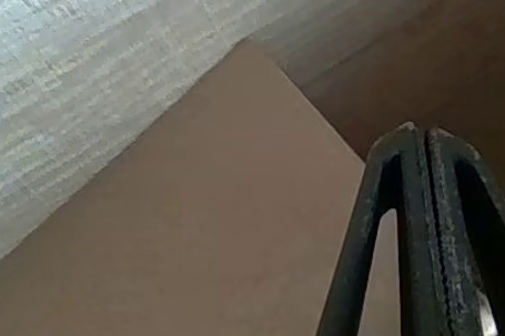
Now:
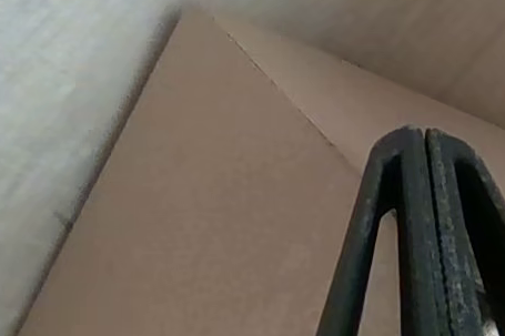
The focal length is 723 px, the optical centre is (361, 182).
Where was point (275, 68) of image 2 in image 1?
hidden
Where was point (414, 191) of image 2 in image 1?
on the gripper
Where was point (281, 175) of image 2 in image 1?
out of view
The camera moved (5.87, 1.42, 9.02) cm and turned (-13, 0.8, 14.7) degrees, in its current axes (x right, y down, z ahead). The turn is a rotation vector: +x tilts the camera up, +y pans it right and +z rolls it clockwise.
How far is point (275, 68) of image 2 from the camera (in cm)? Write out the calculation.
In image 1: hidden, so can't triangulate
Estimated depth: about 18.9 cm
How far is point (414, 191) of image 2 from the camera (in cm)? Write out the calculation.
In image 1: it moves with the camera, so can't triangulate
Estimated depth: about 11.2 cm
